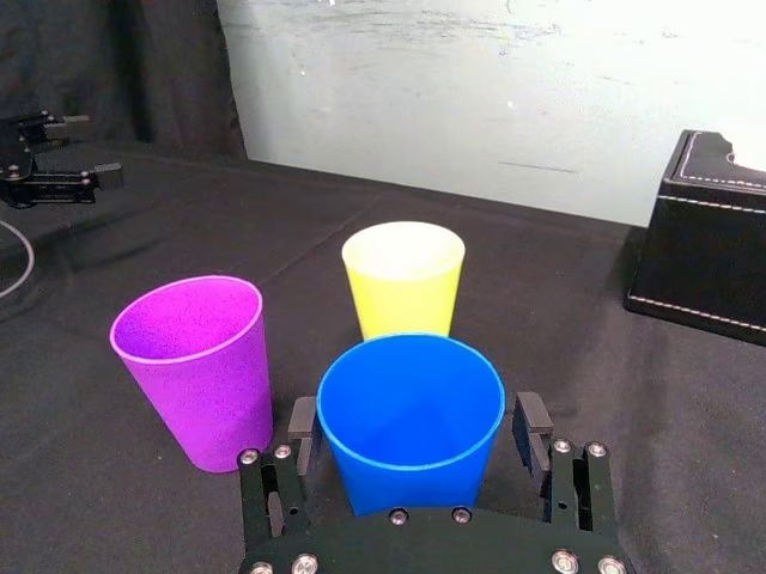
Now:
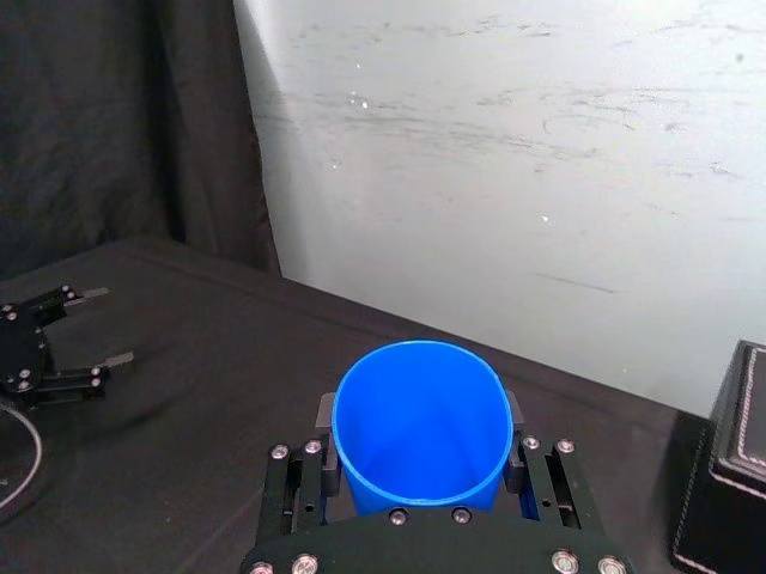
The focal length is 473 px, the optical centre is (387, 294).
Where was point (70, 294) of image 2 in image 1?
[49, 117]
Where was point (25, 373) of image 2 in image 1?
[14, 167]
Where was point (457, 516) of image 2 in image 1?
on the gripper
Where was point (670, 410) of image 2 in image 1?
[626, 226]
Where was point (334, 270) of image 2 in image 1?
hidden
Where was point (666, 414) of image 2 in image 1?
[621, 228]
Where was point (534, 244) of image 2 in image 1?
[499, 132]
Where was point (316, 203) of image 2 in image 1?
[285, 115]
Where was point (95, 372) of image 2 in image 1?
[84, 174]
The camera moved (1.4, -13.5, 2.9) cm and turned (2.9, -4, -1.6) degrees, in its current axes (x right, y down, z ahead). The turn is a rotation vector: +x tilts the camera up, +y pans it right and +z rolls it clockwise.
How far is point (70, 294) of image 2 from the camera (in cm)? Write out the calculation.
Same point in image 1: (49, 117)
Lens distortion: small
Corrected for the turn = (49, 117) rotated by (-2.9, 4, 1.6) degrees = (106, 143)
Shift in y = 143 - 294 = -151 px
Pixels from centre = 143 - 294 = -151 px
Depth = (focal length * move down - pixels from centre * move ahead) / shift = (473 * (-13.5) - (-151) * 2.9) / (-151) = (-6385.5 - (-437.9)) / (-151) = -5947.6 / (-151) = 39.4 cm
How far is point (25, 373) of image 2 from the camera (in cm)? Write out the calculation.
Same point in image 1: (14, 167)
Lens distortion: small
Corrected for the turn = (14, 167) rotated by (-2.9, 4, 1.6) degrees = (72, 189)
Shift in y = 189 - 373 = -184 px
Pixels from centre = 189 - 294 = -105 px
Depth = (focal length * move down - pixels from centre * move ahead) / shift = (473 * (-13.5) - (-105) * 2.9) / (-184) = (-6385.5 - (-304.5)) / (-184) = -6081 / (-184) = 33.0 cm
